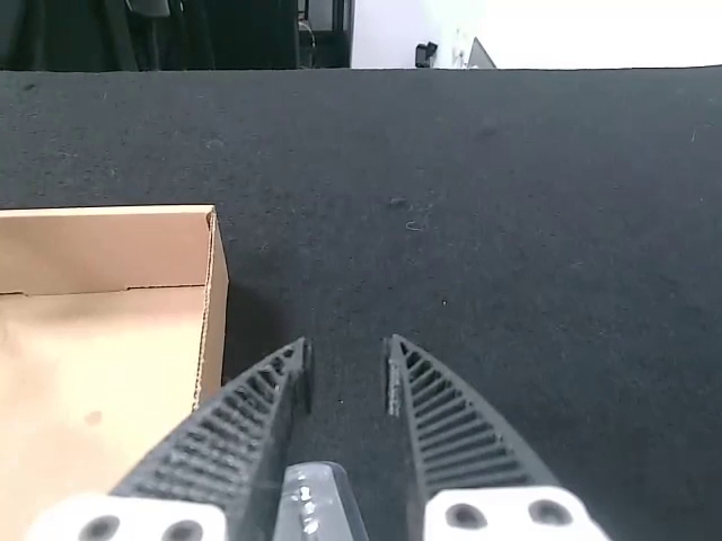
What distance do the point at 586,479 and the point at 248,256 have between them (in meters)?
0.191

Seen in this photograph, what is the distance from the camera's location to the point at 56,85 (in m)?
0.397

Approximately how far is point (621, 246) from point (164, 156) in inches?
11.18

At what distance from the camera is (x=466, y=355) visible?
0.789 ft

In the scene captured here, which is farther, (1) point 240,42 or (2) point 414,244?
(1) point 240,42

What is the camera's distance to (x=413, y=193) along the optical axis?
0.312 m

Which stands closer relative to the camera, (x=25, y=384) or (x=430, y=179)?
(x=25, y=384)

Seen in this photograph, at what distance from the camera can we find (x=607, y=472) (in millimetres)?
208

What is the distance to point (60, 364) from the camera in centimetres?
24.2

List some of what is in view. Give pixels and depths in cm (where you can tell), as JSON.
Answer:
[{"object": "table", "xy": [509, 203], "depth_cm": 30.6}, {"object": "cardboard box", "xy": [106, 248]}]

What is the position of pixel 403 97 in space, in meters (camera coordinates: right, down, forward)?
(0.036, -0.124, 0.380)

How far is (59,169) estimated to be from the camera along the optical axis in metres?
0.331

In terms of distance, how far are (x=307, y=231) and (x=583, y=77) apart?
0.864ft

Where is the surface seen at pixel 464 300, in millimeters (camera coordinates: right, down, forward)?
(56, 18, 260)

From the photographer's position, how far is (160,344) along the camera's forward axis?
0.249 metres

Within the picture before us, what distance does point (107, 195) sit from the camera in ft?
1.026

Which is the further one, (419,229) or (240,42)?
(240,42)

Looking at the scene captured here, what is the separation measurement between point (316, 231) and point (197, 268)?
0.069m
